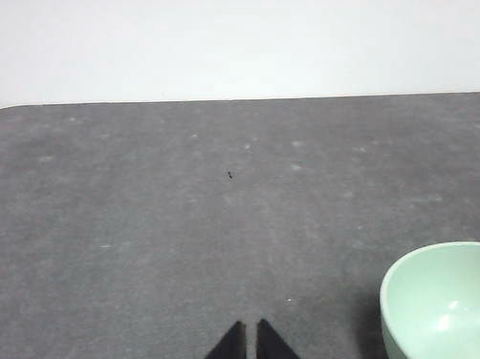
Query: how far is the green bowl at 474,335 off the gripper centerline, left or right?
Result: 14.1 cm right
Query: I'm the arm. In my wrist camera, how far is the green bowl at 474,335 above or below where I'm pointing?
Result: 9.0 cm down
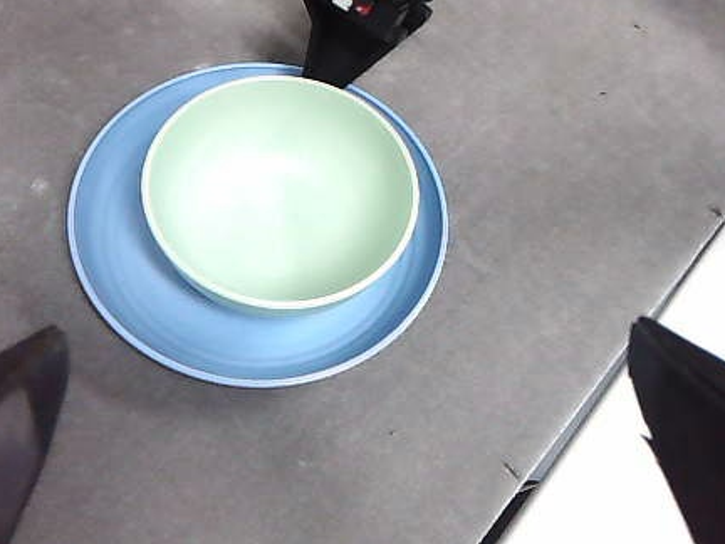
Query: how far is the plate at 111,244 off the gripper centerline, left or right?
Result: 12.8 cm left
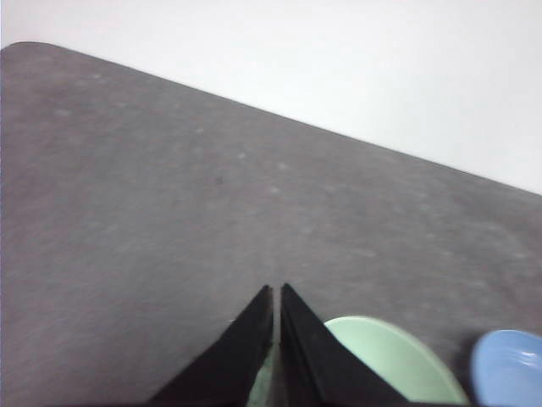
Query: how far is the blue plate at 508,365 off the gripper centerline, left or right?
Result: 24.3 cm right
